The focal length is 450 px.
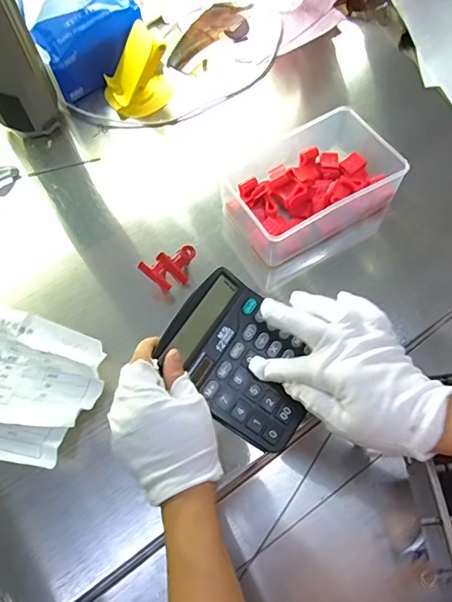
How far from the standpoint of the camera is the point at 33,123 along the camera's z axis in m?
0.561

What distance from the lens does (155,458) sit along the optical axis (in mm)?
357

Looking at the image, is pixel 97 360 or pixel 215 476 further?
pixel 97 360

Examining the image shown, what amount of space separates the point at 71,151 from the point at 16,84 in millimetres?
120

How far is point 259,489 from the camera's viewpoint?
1.040 m

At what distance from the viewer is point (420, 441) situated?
0.341 metres

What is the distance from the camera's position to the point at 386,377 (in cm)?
35.4

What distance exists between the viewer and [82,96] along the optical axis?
1.998 ft

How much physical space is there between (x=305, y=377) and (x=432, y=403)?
97 millimetres

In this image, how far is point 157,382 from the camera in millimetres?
369

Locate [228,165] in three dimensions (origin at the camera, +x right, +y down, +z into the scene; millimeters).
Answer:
(5, -277, 920)

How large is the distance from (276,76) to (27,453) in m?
0.705

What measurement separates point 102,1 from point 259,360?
0.494 meters

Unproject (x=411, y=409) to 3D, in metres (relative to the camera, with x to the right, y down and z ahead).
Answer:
(0.140, 0.082, 0.340)

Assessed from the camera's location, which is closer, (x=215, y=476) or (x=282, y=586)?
(x=215, y=476)

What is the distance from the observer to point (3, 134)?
2.005 ft

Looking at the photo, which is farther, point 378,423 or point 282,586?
point 282,586

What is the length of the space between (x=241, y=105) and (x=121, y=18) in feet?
1.003

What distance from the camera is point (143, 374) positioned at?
0.369 m

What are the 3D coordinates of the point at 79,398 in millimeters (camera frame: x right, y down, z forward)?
(-131, 87, 402)

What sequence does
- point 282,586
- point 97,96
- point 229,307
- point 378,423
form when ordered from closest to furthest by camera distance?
point 378,423 < point 229,307 < point 97,96 < point 282,586

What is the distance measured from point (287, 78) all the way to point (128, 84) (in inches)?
12.85

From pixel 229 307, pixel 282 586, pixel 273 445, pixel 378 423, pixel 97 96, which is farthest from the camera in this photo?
pixel 282 586
